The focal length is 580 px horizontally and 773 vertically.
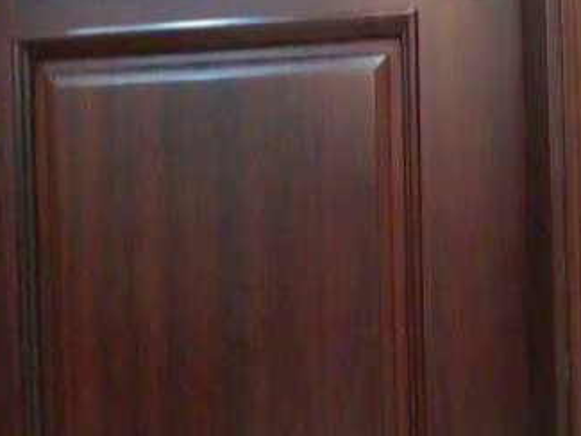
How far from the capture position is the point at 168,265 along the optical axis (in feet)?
2.141

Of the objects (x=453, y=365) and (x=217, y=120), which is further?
(x=217, y=120)

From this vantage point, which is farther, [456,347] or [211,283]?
[211,283]

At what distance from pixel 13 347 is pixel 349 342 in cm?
36.2

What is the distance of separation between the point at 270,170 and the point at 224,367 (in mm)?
165

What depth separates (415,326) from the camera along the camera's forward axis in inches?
23.58

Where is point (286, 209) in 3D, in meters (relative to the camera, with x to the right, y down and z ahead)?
(0.000, -0.005, 0.633)

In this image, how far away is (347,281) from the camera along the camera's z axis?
2.020 ft

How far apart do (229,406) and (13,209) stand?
0.927 ft

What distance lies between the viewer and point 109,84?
678 mm

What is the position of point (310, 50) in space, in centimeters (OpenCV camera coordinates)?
(2.5, -13.3, 64.1)

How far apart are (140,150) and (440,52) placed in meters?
0.331

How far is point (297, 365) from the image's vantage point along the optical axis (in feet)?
2.033

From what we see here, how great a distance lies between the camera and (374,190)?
0.617 m

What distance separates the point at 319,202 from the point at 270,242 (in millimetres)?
60

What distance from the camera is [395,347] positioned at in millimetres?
602

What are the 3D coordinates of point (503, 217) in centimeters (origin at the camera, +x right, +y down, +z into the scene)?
(22.5, -0.1, 58.8)

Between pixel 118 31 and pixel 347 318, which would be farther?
pixel 118 31

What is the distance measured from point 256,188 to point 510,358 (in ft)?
0.989

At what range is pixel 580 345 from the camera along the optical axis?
46.8 cm

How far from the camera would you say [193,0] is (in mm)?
668
